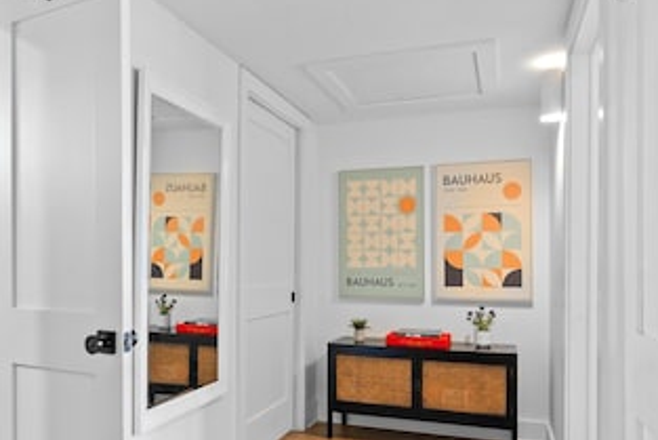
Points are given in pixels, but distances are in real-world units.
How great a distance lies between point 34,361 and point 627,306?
1.81 metres

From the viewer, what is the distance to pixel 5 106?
204 centimetres

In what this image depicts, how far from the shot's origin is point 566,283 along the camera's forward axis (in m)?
2.82

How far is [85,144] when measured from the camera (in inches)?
72.2

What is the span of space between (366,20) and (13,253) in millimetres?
1806

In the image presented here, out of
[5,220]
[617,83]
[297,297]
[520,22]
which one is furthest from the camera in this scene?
[297,297]

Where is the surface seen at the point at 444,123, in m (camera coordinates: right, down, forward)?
(0.81, -0.67, 4.30)

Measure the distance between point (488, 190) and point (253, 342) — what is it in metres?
1.98

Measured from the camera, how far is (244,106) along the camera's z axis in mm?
3307

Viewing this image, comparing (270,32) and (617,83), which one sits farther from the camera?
(270,32)

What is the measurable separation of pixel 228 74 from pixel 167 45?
0.58 m

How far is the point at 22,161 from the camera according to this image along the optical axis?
1.98 metres

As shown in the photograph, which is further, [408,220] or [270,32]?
[408,220]

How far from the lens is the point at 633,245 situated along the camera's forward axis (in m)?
1.34

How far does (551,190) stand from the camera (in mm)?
3944

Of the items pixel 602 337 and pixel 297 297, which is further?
pixel 297 297

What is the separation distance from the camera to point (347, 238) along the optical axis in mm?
4434

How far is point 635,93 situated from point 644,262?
14.7 inches

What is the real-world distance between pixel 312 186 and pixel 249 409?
176 centimetres

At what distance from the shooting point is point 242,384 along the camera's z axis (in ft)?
10.2

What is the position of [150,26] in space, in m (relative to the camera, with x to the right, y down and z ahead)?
(-0.76, -0.80, 2.45)

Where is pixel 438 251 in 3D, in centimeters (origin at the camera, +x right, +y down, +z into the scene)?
(78, 25, 421)

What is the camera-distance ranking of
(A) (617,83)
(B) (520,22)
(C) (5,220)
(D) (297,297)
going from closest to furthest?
(A) (617,83) < (C) (5,220) < (B) (520,22) < (D) (297,297)
